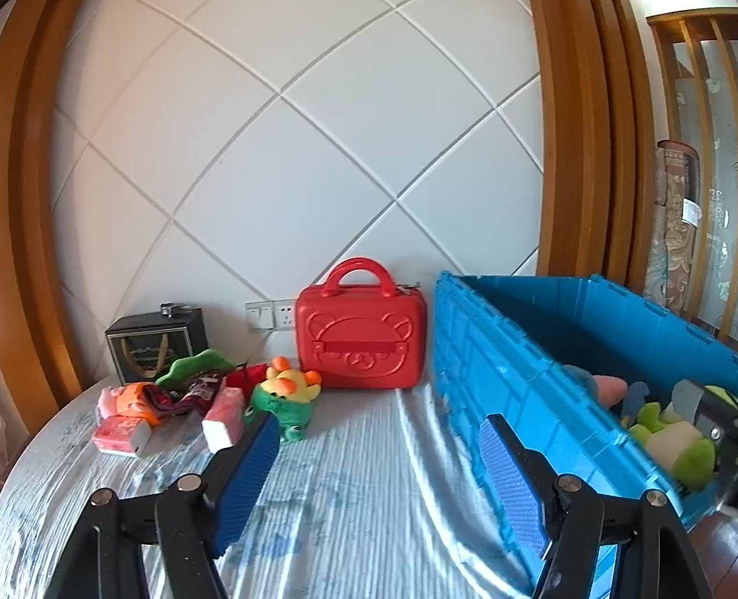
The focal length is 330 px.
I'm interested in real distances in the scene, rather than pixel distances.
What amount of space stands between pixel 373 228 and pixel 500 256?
0.396 metres

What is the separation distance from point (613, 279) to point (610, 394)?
62.0cm

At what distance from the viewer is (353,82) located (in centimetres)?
72.4

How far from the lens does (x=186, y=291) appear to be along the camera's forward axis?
81.2 centimetres

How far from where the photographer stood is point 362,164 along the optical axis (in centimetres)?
79.8

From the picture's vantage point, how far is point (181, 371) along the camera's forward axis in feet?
2.039

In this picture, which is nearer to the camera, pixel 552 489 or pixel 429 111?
pixel 552 489

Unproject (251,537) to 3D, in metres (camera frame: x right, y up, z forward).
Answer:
(-0.181, -0.352, 0.375)

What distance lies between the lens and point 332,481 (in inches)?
19.66

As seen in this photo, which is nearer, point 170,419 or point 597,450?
point 597,450

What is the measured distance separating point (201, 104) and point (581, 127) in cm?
105.5

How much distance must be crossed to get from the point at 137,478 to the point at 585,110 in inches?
56.61

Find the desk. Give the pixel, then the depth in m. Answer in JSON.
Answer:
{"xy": [356, 529], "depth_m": 0.403}

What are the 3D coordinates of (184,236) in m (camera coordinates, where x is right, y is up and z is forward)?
(-0.488, 0.177, 0.769)

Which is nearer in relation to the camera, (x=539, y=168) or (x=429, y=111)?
(x=429, y=111)

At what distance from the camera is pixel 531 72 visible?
764 millimetres

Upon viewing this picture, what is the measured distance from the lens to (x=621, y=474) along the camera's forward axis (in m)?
0.152

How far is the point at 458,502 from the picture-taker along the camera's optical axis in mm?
442
